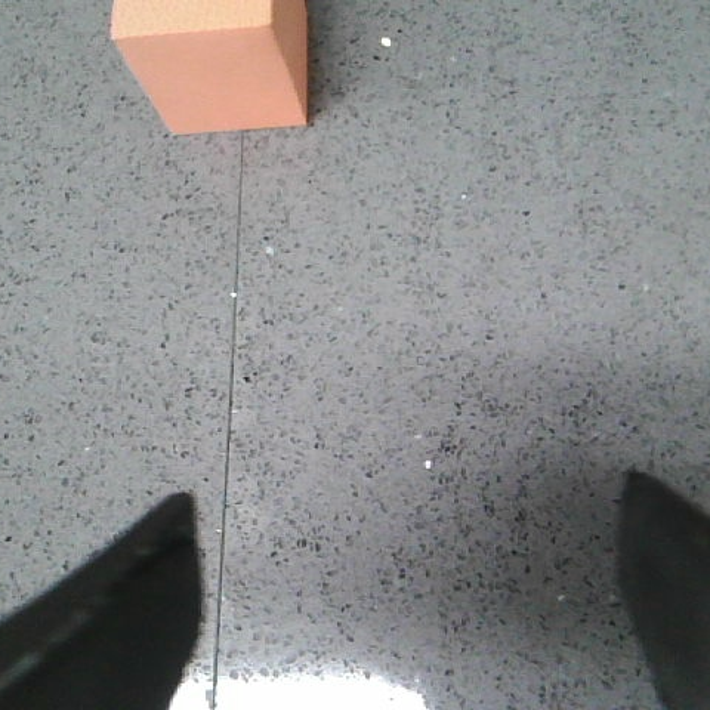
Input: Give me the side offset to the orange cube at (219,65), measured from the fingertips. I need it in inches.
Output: left 2.9
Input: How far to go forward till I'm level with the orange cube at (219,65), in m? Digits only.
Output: 0.203
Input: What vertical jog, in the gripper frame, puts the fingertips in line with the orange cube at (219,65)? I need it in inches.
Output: up 2.8
